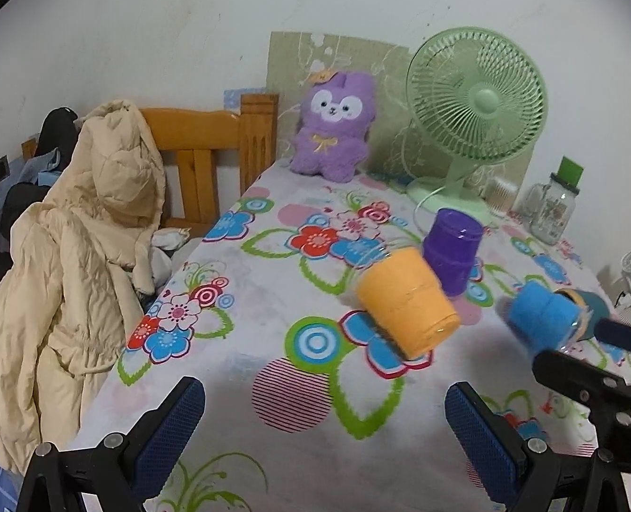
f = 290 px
How far is it from pixel (110, 355) over to pixel (551, 162)?
[1] 168.3cm
[2] 90.0cm
[2]
What distance is pixel (251, 466) from the camera at?
[1] 7.0cm
[2] 14.1cm
[2]
Quick one: pixel (410, 245) or pixel (551, 162), which is farther out from the camera?
[1] pixel (410, 245)
[2] pixel (551, 162)
[2]
Based on this photo, what's the distance between pixel (258, 299) and pixel (102, 435)?
[1] 31.6cm
[2] 18.3cm
[2]
